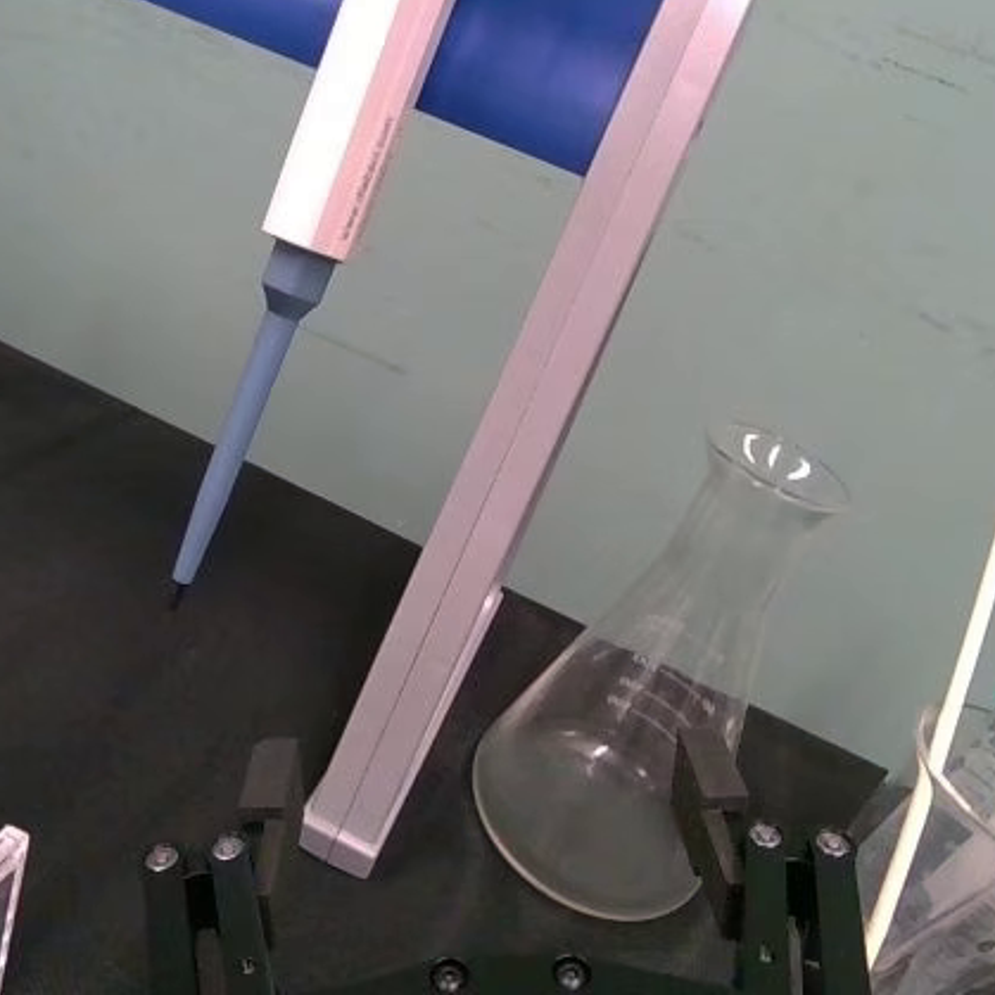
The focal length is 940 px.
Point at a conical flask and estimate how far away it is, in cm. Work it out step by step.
Position in the image: (578, 758)
Edge pixels: (556, 898), (740, 425)
Size in pixels = √((740 − 556)² + (898 − 425)²) = 508 px
Real size ≈ 15.5 cm
Depth = focal length × real size ÷ size in pixels = 940 × 15.5 ÷ 508 = 28.7 cm
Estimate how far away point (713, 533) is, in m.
0.259
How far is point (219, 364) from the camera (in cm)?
77.0
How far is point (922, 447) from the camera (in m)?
0.595
